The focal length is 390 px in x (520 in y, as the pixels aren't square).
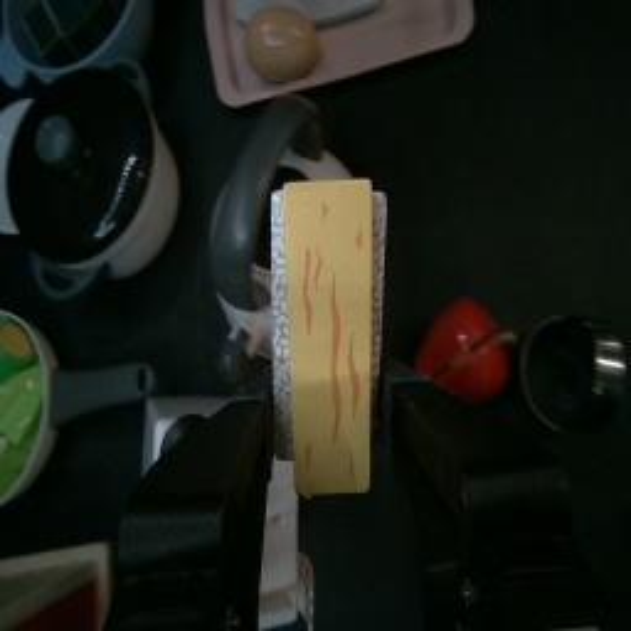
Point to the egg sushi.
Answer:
[329,333]

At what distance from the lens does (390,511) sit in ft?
1.038

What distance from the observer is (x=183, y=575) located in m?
0.069
